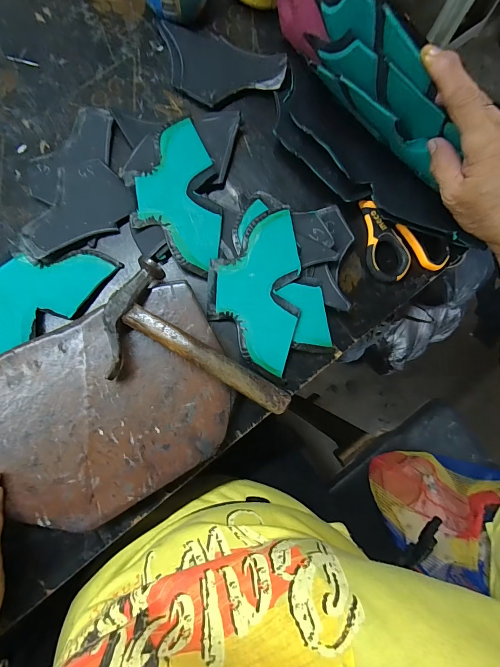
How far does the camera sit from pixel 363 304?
359mm

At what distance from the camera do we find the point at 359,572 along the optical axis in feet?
0.70

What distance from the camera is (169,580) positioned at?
0.24m

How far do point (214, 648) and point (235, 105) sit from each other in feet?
1.55

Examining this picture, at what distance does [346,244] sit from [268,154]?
0.13 m

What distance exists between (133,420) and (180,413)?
0.04 meters

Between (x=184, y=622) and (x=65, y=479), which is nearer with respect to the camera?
(x=184, y=622)

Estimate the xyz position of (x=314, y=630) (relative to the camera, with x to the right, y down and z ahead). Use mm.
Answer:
(36, 166, 188)

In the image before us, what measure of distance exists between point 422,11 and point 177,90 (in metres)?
1.57

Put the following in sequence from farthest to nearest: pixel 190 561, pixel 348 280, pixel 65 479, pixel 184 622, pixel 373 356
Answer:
pixel 373 356 > pixel 348 280 > pixel 65 479 > pixel 190 561 > pixel 184 622

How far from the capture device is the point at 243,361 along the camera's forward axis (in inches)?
13.49

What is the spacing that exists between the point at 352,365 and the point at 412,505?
0.61 m

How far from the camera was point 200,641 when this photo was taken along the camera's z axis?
0.656ft

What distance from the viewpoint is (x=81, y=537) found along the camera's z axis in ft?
1.03

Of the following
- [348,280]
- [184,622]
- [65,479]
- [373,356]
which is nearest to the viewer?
[184,622]

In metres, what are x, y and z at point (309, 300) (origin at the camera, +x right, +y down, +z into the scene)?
(0.060, -0.033, 0.339)

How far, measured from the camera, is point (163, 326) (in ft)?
1.00

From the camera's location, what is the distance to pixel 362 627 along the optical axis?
0.596 ft

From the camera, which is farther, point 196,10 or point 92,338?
point 196,10

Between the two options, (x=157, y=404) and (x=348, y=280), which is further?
(x=348, y=280)

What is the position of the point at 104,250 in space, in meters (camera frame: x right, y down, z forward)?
(-0.150, -0.086, 0.348)

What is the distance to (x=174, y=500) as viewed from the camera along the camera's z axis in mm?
368

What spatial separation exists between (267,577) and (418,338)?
3.064 ft
